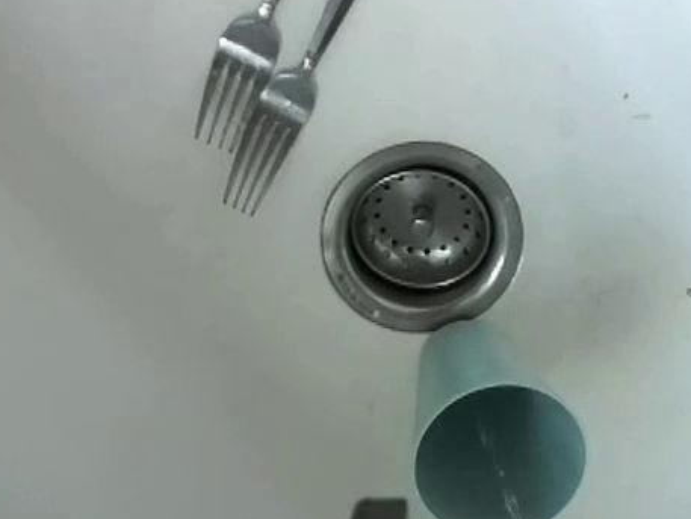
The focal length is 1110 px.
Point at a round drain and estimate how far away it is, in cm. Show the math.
Pixel: (422, 209)
Opposite edges: (321, 236), (520, 236)
Size in the image = 520 - 321 = 199 px
Real size ≈ 11.4 cm
Depth = focal length * real size / size in the image = 1110 * 11.4 / 199 = 63.6 cm
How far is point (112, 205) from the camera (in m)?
0.59
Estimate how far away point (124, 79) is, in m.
0.56
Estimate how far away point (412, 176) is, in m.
0.62
